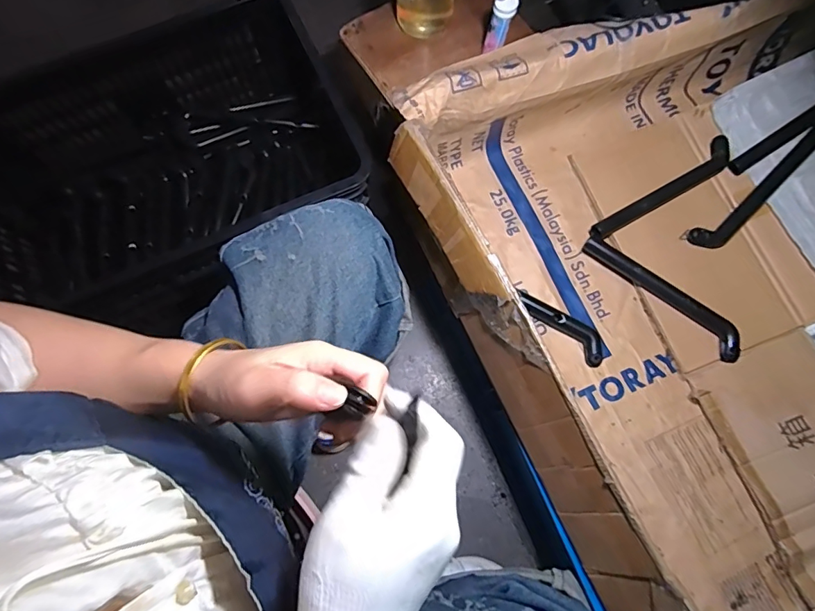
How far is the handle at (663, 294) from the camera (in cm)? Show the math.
Edge pixels: (592, 237), (740, 352)
Actual size ~ 25.9 cm
Size in pixels = sqrt((740 - 592)**2 + (352 - 237)**2) = 187 px
Focal length ~ 470 px
Distance from the camera = focal length * actual size / size in pixels = 470 * 25.9 / 187 = 65.1 cm
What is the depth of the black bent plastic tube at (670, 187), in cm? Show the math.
Edge pixels: (596, 239), (728, 144)
Actual size ~ 23.6 cm
Size in pixels = sqrt((728 - 596)**2 + (239 - 144)**2) = 163 px
Distance from the camera = focal length * actual size / size in pixels = 470 * 23.6 / 163 = 68.0 cm
